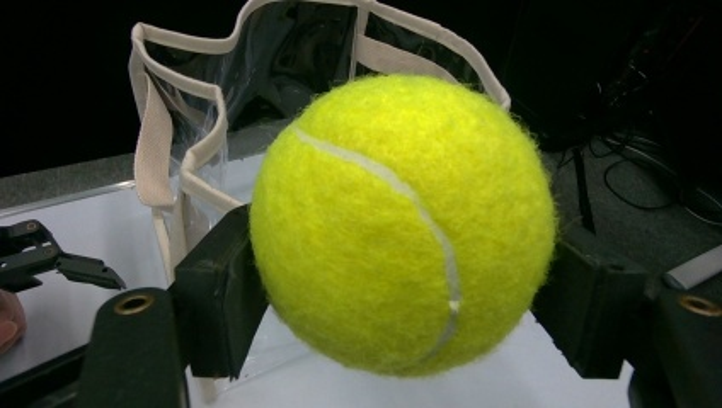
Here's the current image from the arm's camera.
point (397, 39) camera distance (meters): 0.32
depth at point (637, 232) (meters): 1.28
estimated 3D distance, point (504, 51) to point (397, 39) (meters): 1.21
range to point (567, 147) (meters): 1.54
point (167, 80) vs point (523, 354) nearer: point (167, 80)
